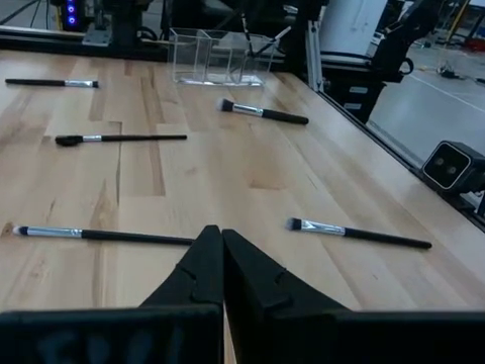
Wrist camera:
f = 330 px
Looking at the image, how far left or right of the fingertips is the brush handle @ (352, 233)?
[a] right 5 inches
[b] left 5 inches
Answer:
a
Would lining up on the fluffy grey-tipped brush @ (226, 106) mean heading right?
[a] No
[b] Yes
Answer:
b
